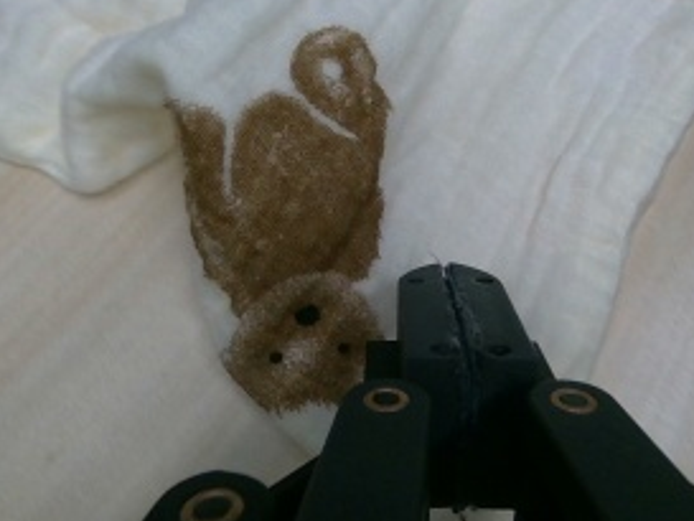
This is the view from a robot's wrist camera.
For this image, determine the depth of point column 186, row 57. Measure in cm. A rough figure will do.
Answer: 12 centimetres
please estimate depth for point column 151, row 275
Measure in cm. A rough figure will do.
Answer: 12 centimetres
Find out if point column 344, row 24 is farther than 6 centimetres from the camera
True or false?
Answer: true
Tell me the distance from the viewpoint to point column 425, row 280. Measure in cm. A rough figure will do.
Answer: 9 centimetres
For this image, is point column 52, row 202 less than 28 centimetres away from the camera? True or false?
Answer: true
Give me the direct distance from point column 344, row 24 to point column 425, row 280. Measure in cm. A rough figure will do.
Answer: 8 centimetres
